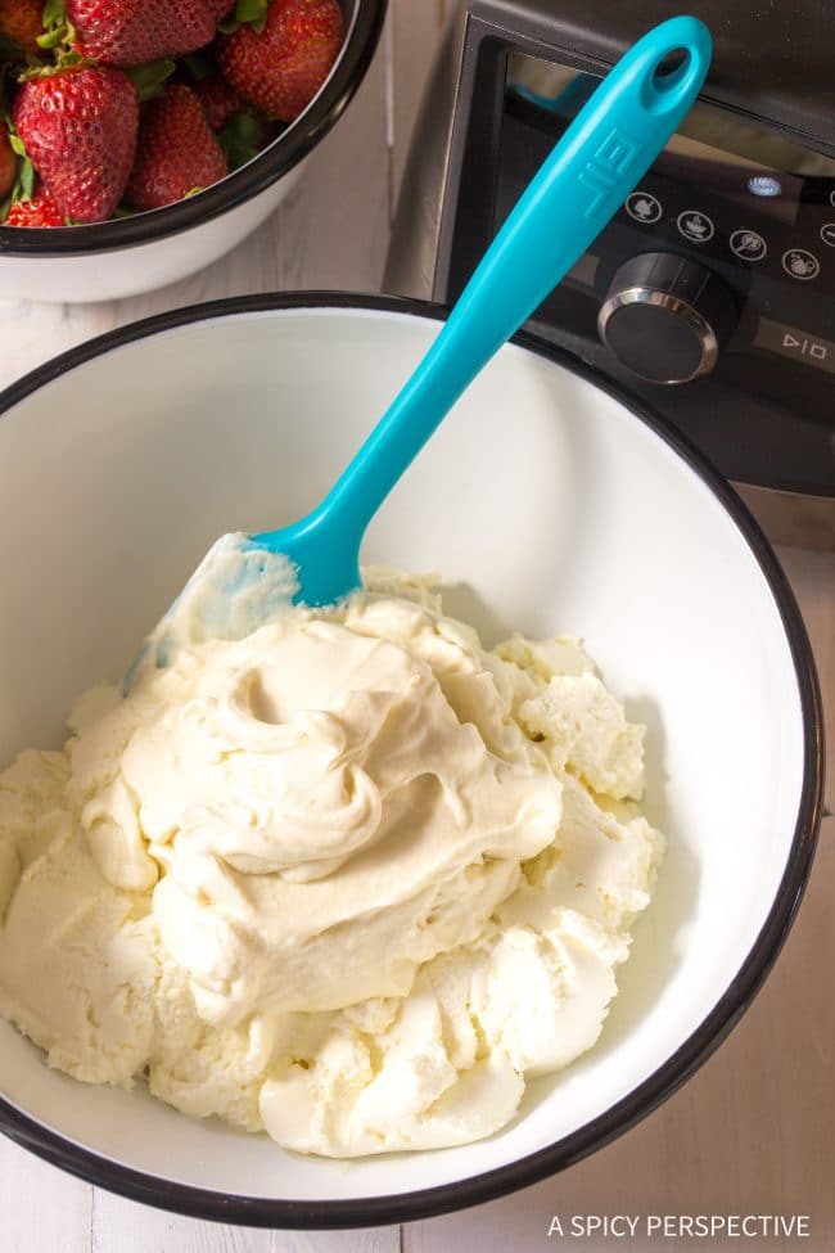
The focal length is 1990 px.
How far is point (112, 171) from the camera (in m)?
0.692
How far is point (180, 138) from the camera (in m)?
0.702
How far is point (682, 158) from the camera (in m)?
0.588
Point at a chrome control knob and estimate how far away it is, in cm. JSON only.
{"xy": [667, 318], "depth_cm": 62.3}
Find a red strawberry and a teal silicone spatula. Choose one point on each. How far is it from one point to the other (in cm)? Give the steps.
Red strawberry: pixel (80, 136), depth ≈ 67.9 cm
Teal silicone spatula: pixel (501, 294), depth ≈ 61.4 cm
Difference in the image plane ≈ 15.5 cm
Depth difference = 67.9 − 61.4 = 6.5 cm
Straight-line distance = √(difference in the image plane² + depth difference²) = √(15.5² + 6.5²) = 16.8 cm
